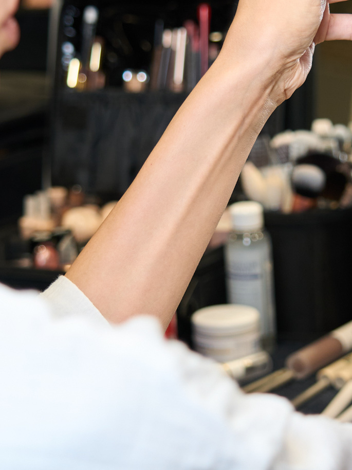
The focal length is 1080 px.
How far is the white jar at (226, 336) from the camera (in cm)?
102.2
